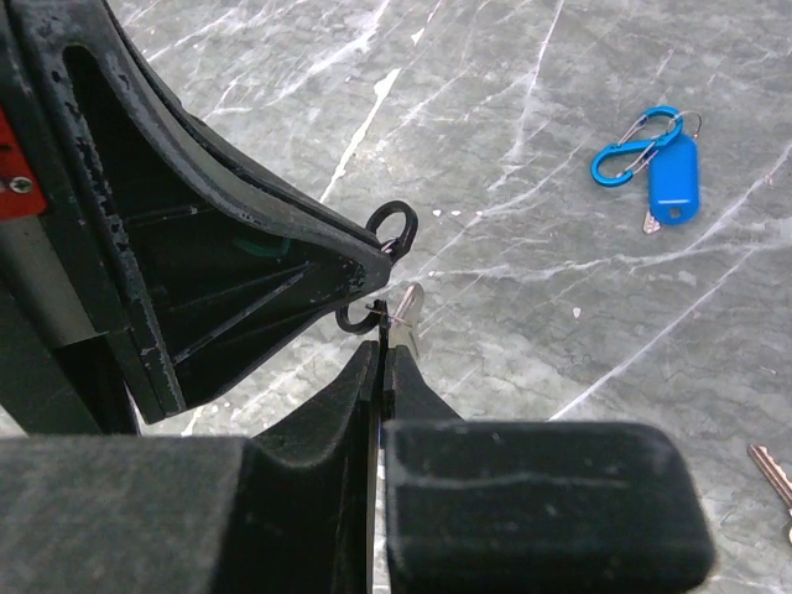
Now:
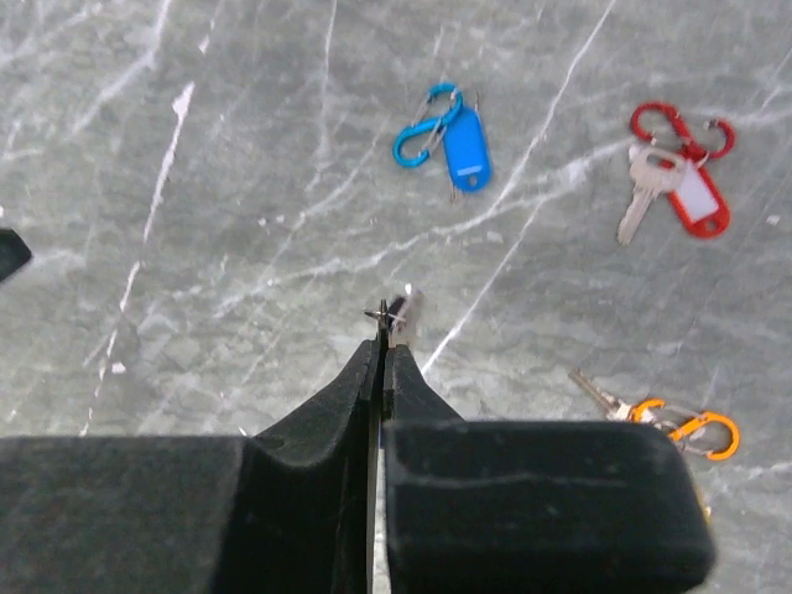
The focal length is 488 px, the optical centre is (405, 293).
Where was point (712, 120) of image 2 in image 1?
out of view
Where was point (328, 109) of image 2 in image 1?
[529, 114]
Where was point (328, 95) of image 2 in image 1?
[532, 101]
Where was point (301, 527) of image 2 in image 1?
on the gripper
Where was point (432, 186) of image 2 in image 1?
[626, 210]
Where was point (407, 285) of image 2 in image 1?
[576, 308]
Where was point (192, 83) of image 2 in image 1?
[398, 69]
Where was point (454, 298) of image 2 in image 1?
[626, 333]
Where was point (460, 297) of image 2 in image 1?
[634, 334]
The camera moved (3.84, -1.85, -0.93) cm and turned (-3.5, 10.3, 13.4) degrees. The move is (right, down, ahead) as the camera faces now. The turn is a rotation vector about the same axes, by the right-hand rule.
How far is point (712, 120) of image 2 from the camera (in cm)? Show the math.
Same point in image 1: out of view, so can't triangulate
Estimated depth ≈ 25.1 cm
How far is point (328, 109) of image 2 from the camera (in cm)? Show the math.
Same point in image 1: (529, 114)
Lens distortion: small
With the camera's turn undone = (529, 114) rotated by (3.5, -10.3, -13.4) degrees = (393, 70)
Disparity in x = 393 − 328 = 65 px
Pixels from centre = 393 − 405 = -12 px
Depth = (focal length × move right − pixels from centre × move ahead) / disparity = (488 × 3.84 − (-12) × (-0.93)) / 65 = (1873.92 − 11.16) / 65 = 1862.76 / 65 = 28.7 cm
